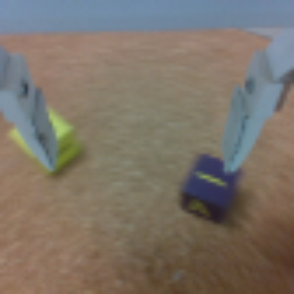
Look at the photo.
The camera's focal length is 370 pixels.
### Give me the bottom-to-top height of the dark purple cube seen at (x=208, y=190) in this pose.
3.6 cm

